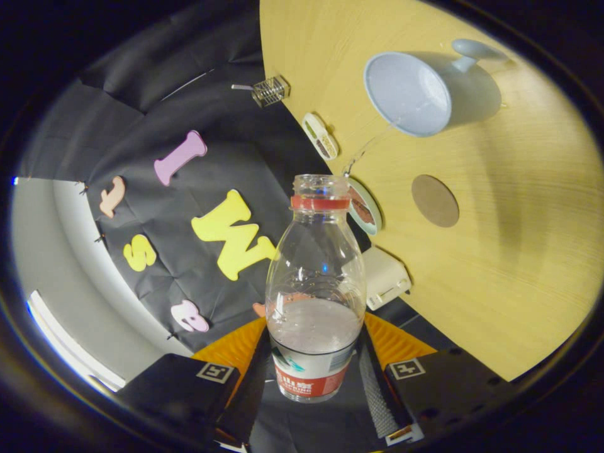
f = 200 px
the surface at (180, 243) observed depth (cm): 80.3
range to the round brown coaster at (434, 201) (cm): 27.4
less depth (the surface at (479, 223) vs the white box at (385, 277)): surface at (479, 223)
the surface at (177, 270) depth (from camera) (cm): 81.6
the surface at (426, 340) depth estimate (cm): 68.1
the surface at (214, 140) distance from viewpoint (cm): 75.1
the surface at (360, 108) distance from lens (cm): 28.0
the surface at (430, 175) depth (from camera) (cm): 24.9
